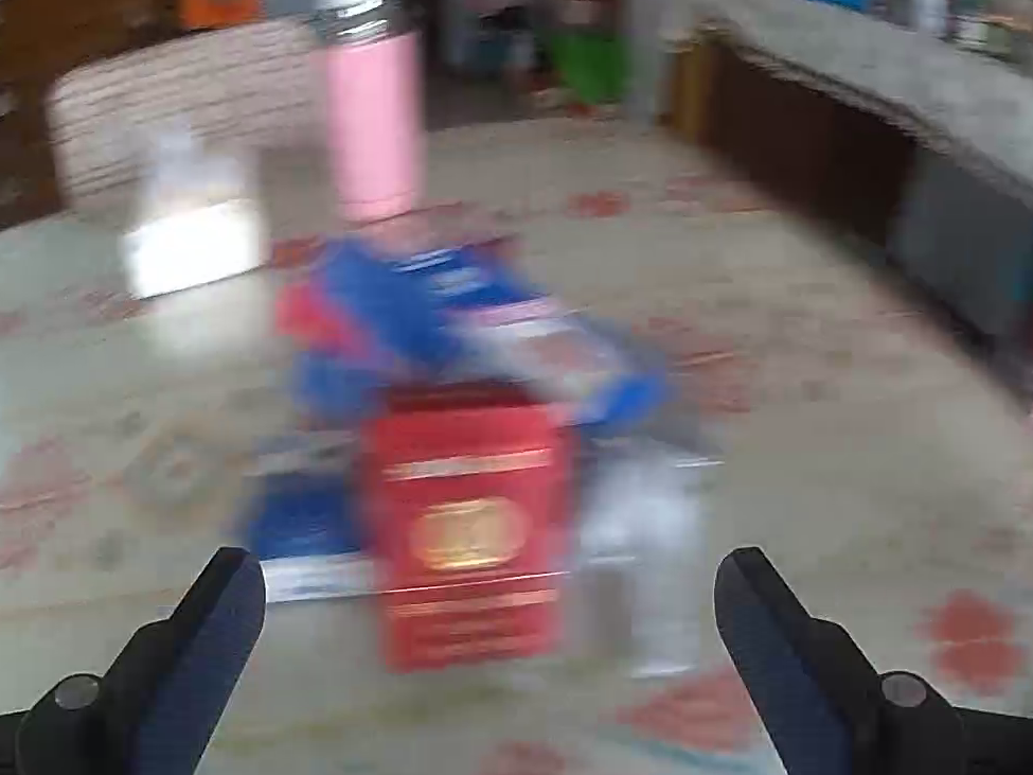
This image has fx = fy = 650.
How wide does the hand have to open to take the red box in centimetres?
5.8
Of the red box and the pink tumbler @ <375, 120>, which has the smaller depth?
red box
